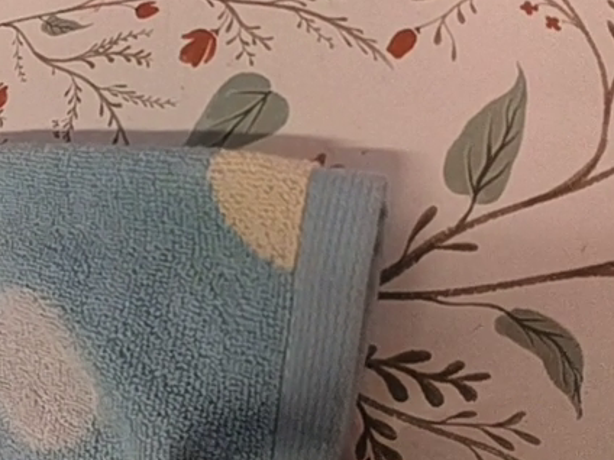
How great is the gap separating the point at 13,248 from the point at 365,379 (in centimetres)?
9.4

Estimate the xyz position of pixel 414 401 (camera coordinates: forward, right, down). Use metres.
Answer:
(0.096, 0.023, 0.035)

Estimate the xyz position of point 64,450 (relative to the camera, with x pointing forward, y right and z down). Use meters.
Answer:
(0.104, -0.059, 0.055)

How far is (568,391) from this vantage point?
0.291ft

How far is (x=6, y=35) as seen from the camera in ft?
0.469

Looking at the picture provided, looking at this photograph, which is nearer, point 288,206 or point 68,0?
point 288,206

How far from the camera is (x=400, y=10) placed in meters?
0.109

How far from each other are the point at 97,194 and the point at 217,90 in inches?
1.53

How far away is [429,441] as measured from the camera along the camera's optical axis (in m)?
0.094

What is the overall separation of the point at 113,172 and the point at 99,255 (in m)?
0.020

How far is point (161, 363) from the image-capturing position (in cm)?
9.9

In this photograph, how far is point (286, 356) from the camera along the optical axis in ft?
0.302

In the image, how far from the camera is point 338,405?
0.090m

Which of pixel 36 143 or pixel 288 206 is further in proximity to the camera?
pixel 36 143

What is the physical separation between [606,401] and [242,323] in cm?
7.8

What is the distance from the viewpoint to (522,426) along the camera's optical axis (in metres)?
0.090

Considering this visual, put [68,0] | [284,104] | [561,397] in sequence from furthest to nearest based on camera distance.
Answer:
[68,0]
[284,104]
[561,397]

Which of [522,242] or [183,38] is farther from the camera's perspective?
[183,38]

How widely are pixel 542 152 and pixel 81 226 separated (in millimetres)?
106

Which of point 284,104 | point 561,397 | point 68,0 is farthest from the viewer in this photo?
point 68,0

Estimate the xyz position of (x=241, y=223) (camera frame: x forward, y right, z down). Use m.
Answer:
(0.097, -0.013, -0.001)

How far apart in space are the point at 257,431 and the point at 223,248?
0.123 ft

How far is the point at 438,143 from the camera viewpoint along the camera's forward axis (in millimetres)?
103
